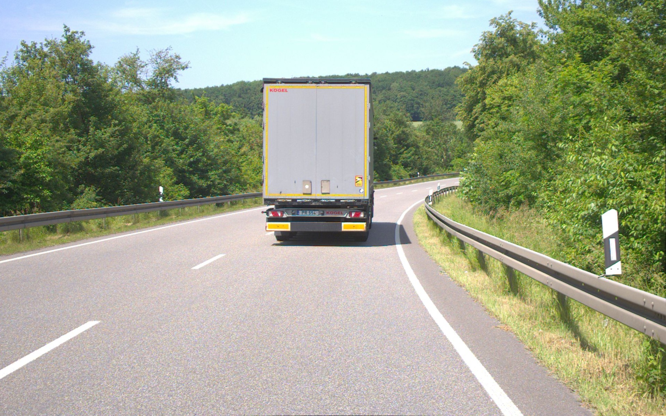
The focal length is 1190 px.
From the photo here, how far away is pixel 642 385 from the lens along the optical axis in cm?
842

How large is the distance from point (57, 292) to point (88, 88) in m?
31.3

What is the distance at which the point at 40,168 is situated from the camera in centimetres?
3478

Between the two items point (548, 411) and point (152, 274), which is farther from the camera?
point (152, 274)

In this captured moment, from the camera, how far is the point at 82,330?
12262 millimetres

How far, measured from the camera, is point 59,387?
28.9 feet

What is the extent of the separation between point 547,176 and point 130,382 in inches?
1064

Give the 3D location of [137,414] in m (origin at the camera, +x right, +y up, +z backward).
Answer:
(-1.28, -1.38, -7.85)

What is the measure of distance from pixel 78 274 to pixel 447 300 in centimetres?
684

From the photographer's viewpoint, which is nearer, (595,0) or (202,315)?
(202,315)

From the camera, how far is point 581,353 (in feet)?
35.0

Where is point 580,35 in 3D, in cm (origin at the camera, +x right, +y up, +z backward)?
(827, 552, -3934)

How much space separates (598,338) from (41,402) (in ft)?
19.7

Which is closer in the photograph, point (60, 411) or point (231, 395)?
point (60, 411)

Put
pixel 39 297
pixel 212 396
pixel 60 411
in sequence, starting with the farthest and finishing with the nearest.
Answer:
pixel 39 297 > pixel 212 396 > pixel 60 411

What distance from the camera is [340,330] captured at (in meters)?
12.4

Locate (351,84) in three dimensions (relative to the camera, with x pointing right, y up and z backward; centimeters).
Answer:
(46, 270, -2707)

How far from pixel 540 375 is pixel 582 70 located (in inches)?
1104

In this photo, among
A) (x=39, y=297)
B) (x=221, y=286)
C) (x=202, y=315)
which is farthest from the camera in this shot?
(x=221, y=286)

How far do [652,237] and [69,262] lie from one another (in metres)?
10.5

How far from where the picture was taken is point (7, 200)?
3354 centimetres

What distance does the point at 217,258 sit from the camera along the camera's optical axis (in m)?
23.5

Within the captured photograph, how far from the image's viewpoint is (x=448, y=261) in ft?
73.9
